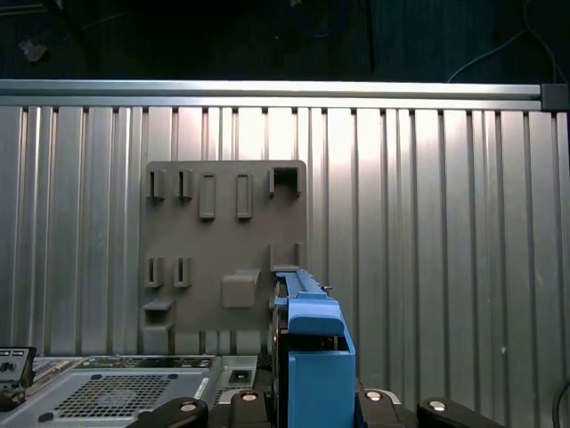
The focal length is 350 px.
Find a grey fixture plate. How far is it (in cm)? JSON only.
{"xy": [223, 259], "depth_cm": 44.7}
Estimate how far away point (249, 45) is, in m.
1.277
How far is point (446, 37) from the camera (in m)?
1.291
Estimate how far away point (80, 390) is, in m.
0.342
